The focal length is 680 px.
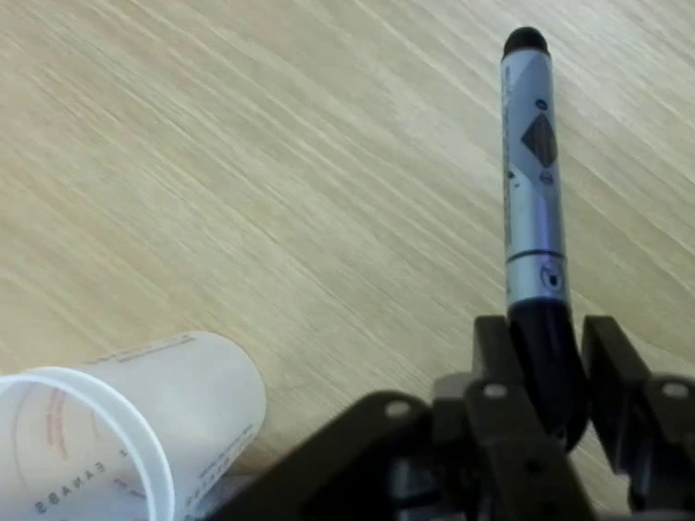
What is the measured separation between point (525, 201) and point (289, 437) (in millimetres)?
211

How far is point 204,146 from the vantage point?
0.334 metres

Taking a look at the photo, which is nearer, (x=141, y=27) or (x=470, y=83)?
(x=470, y=83)

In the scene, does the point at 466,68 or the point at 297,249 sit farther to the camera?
the point at 297,249

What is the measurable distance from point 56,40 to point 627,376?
32.2 centimetres

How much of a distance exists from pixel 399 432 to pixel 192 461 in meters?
0.176

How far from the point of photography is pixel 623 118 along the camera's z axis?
270mm

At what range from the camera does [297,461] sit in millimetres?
106

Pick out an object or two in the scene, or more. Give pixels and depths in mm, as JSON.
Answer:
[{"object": "gray-barreled marker", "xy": [534, 185], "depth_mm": 179}]

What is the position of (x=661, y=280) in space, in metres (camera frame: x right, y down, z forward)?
(0.132, 0.008, 0.274)

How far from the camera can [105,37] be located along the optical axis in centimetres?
34.2

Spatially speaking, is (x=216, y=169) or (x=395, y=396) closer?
(x=395, y=396)

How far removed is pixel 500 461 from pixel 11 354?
0.360m

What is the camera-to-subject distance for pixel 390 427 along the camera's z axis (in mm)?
113

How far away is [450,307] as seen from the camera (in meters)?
0.306

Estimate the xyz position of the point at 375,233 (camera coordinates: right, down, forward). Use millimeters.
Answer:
(13, -12, 312)

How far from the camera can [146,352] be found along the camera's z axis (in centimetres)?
29.9

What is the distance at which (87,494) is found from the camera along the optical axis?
314 mm
